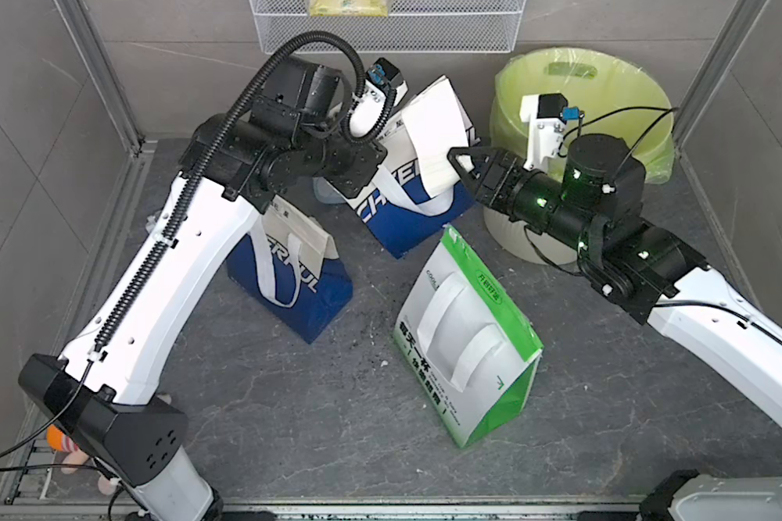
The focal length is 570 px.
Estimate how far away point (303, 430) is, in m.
0.849
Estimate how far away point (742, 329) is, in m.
0.473
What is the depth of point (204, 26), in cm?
105.6
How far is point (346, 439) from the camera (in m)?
0.837
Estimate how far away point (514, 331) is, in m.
0.671
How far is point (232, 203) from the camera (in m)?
0.457
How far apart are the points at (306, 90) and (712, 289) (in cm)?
40.2
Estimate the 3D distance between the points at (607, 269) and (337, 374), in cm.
51.3
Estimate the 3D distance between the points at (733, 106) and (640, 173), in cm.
74.6
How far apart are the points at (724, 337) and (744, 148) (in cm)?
73.9
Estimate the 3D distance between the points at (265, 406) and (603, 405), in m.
0.518
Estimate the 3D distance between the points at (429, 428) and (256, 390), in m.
0.273
